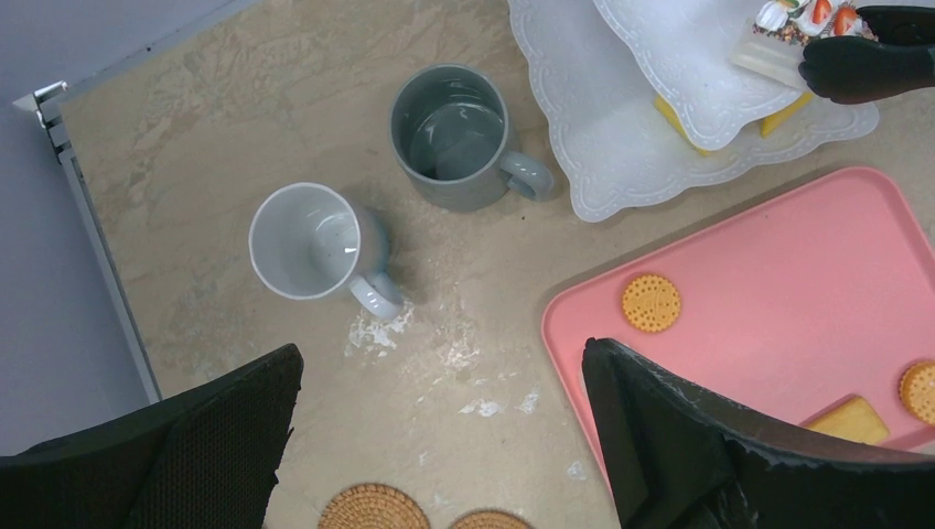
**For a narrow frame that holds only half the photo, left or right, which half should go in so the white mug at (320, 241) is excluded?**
right

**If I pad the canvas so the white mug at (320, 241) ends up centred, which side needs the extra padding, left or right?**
left

